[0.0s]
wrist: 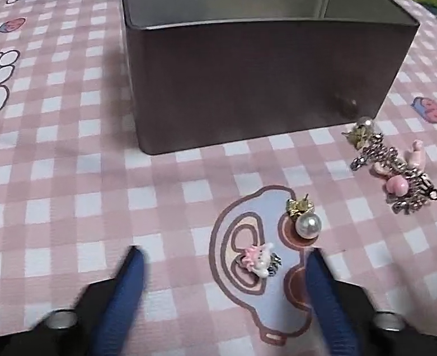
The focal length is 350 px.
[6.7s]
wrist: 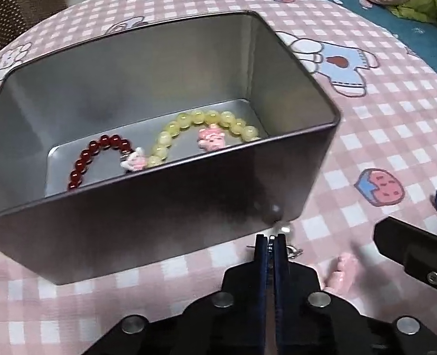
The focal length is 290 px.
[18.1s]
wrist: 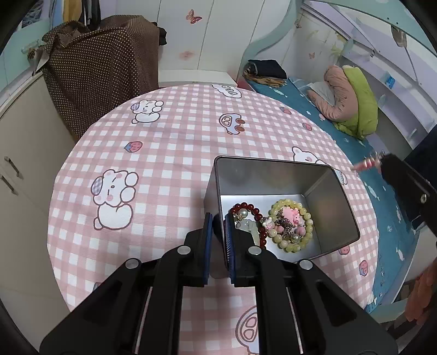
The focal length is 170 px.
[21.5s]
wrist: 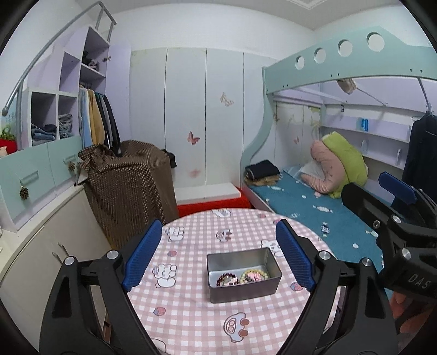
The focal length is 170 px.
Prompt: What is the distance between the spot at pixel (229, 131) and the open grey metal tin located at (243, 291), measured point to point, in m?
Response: 1.548 metres.

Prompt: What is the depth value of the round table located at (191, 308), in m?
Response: 0.257 metres.

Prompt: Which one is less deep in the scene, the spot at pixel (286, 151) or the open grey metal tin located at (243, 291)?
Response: The open grey metal tin located at (243, 291).

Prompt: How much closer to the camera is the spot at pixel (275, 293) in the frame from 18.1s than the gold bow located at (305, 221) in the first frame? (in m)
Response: 0.090 metres.

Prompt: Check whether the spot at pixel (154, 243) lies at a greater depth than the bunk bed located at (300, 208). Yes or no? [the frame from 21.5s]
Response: No.

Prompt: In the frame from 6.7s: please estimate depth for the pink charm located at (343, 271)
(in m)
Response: 0.116 metres.

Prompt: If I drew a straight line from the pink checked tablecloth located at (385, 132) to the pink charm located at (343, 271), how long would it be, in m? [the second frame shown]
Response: 0.112 metres.

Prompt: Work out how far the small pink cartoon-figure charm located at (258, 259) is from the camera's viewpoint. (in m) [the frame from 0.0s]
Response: 0.136 metres.

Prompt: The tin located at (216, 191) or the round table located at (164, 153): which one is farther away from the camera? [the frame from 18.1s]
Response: The round table.

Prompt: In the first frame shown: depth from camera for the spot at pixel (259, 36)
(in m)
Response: 0.125 metres.

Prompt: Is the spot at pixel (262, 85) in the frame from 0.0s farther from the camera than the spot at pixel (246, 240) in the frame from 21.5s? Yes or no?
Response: No.

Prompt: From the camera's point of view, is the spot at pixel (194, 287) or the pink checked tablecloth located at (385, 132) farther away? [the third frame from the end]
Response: The pink checked tablecloth located at (385, 132).

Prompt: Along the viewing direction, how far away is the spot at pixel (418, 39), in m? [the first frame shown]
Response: 0.271 metres.

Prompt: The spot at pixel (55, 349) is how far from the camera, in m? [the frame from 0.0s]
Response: 0.064 metres.

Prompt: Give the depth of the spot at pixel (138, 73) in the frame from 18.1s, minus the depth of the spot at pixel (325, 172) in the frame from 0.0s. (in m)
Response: 0.388 metres.

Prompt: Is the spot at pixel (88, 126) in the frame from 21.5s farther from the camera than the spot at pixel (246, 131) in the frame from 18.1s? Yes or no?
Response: Yes.

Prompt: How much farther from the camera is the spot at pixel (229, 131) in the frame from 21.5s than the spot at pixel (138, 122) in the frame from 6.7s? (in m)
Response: 1.479 metres.

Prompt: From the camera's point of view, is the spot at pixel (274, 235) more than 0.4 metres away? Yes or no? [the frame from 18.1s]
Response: No.

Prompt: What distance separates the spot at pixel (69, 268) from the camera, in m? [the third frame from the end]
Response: 0.112 metres.

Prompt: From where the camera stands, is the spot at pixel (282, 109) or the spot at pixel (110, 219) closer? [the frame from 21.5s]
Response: The spot at pixel (110, 219).

